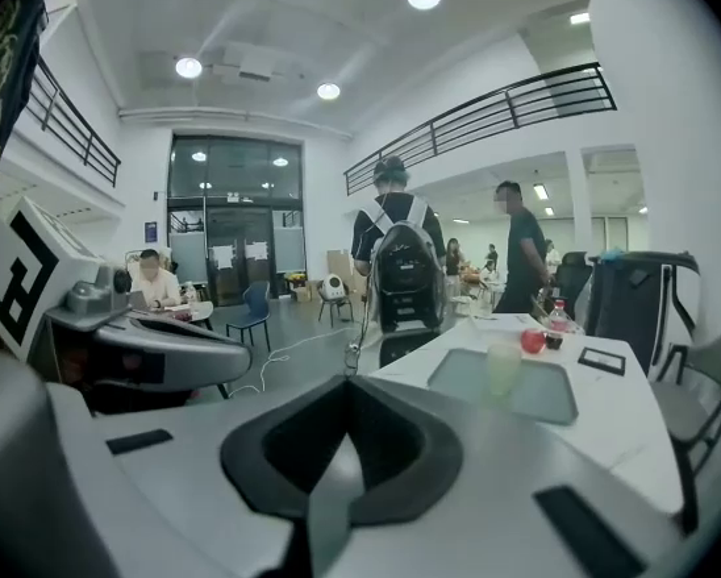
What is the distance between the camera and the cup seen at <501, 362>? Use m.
0.37
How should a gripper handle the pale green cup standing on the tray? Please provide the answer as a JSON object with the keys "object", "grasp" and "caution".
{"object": "pale green cup", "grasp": "Close gently around the sides of the cup and keep it upright while lifting.", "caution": "Use light force, as the cup may be breakable or may contain liquid."}
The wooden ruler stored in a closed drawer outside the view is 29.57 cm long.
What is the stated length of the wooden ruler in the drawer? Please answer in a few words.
It is 29.57 cm.
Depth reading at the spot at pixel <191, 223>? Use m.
3.89
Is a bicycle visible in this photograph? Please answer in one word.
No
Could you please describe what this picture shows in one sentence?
The picture shows a bright indoor hall with white walls and upper railings, in which several people are present near tables and chairs, with a tray, a pale green cup, a red apple-like object and a bottle on the white table at the right.
